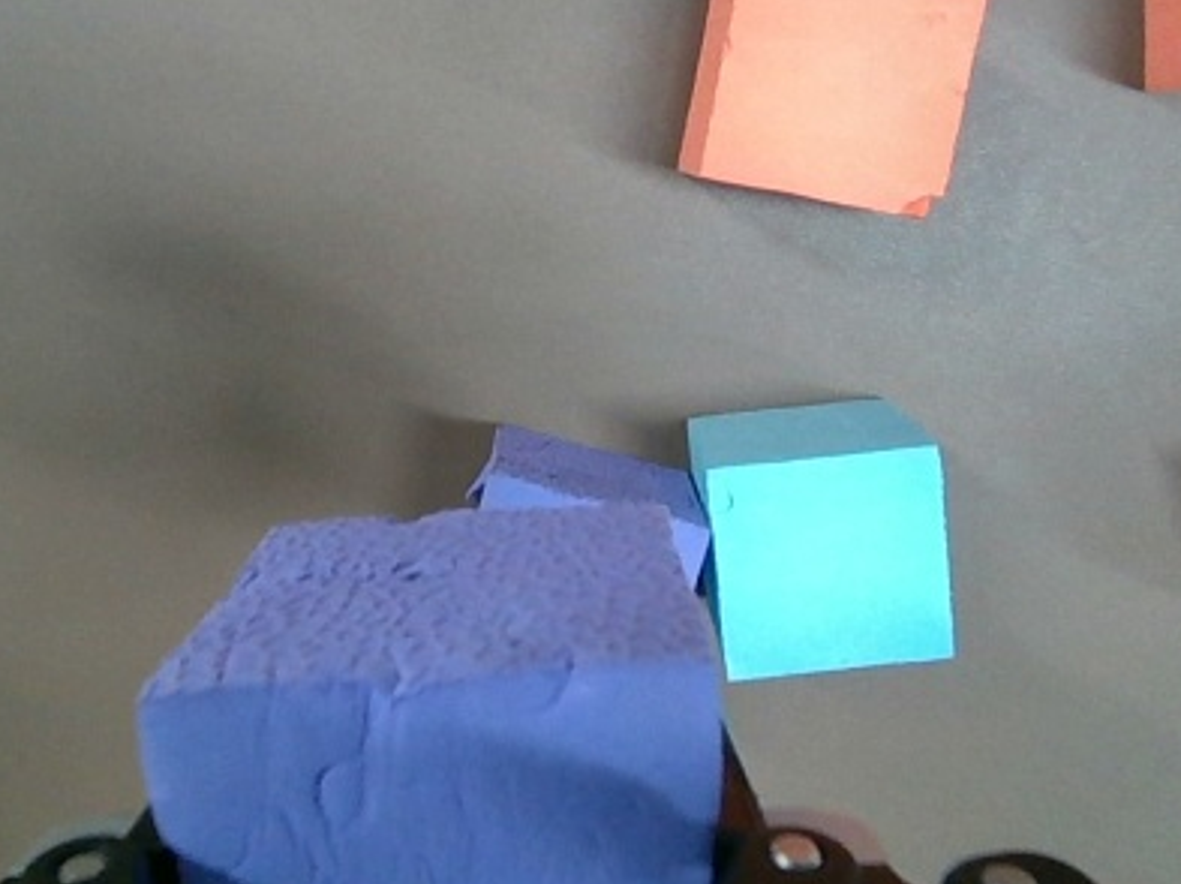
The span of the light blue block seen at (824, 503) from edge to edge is 6.0 centimetres.
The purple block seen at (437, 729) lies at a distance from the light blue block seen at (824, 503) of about 20.0 centimetres.
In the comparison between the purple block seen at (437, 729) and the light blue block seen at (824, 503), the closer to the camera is the purple block.
